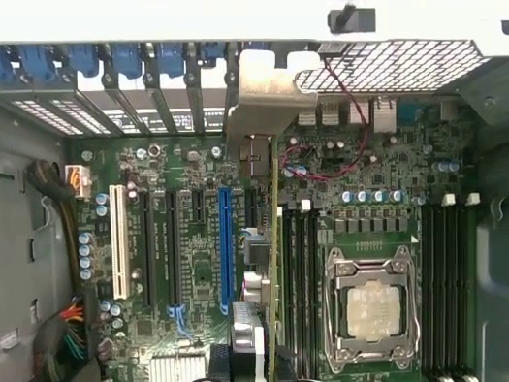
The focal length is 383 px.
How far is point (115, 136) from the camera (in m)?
0.294
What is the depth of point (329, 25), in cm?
15.2
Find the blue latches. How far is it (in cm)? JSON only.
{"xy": [82, 60], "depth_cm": 17.6}
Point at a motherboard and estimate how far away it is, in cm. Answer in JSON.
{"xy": [194, 261], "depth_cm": 30.4}
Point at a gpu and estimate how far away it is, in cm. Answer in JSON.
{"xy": [247, 348], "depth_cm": 12.9}
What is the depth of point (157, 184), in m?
0.300
